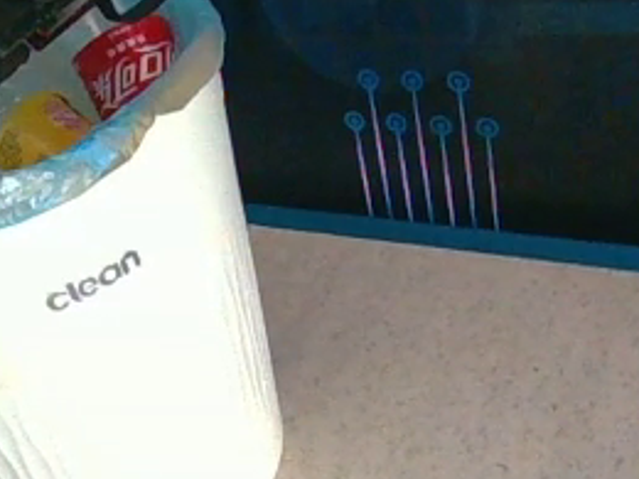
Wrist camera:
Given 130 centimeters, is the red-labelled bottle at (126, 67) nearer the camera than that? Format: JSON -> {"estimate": true}
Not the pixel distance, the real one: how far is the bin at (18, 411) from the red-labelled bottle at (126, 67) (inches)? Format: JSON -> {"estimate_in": 7.6}
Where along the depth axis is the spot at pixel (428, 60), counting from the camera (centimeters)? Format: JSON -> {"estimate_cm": 74.7}
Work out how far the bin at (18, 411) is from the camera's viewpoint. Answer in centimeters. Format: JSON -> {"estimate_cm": 46.7}
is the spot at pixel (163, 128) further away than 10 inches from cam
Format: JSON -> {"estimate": true}
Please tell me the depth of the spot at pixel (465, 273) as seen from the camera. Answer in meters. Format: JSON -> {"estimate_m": 0.766}
